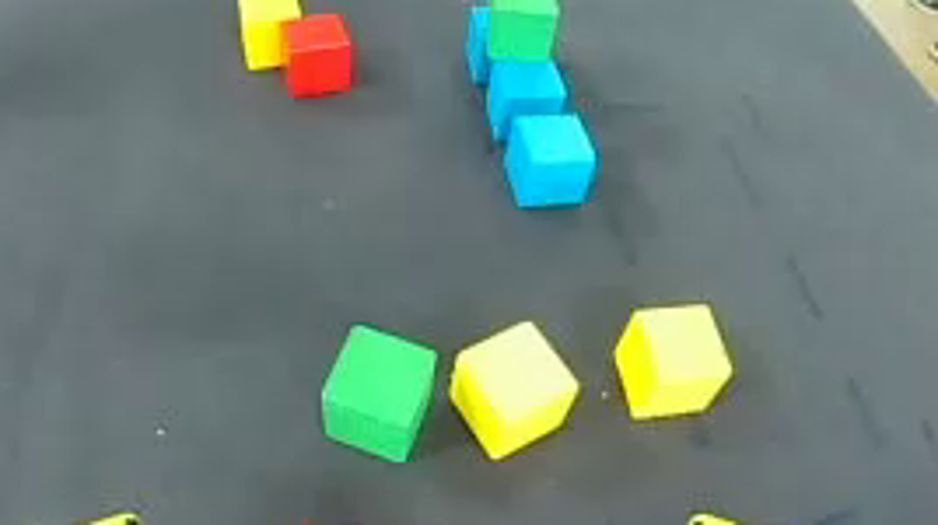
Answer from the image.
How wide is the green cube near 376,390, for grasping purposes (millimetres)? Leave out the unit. 32
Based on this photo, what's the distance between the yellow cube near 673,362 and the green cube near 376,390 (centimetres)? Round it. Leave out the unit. 10
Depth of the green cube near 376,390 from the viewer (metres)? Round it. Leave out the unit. 0.23
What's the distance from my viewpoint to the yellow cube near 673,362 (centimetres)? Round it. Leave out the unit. 25
